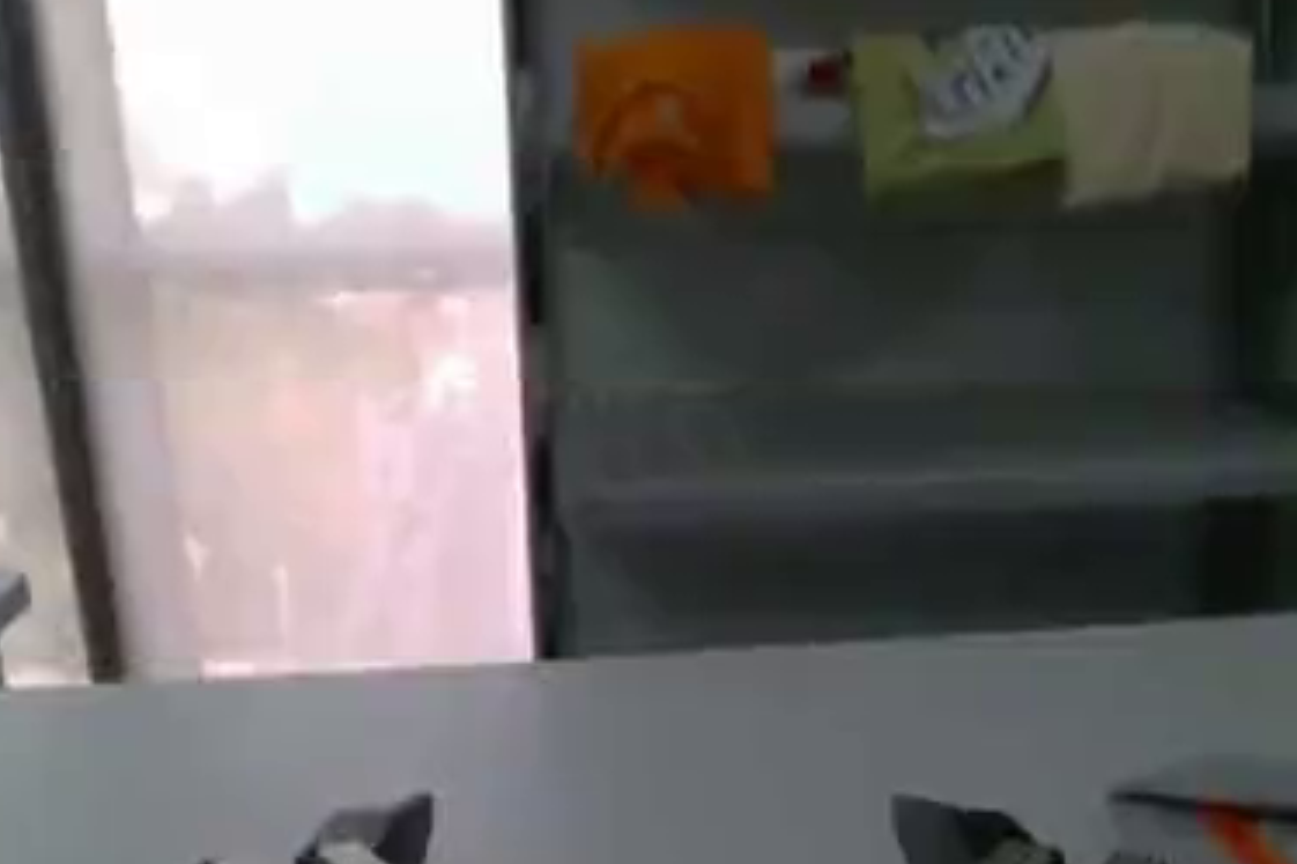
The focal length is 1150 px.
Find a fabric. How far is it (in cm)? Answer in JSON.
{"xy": [674, 88], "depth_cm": 103.1}
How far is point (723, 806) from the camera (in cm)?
46.9
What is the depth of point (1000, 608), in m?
1.595
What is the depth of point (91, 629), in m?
1.811
